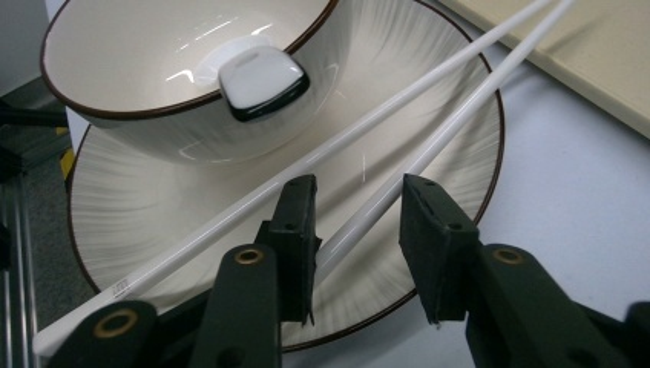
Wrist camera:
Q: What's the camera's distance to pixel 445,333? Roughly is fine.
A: Around 12 cm
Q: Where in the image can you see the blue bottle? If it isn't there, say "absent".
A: absent
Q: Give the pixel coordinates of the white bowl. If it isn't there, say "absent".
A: 138,69
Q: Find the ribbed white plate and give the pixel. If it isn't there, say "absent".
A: 138,207
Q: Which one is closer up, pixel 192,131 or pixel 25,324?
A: Pixel 192,131
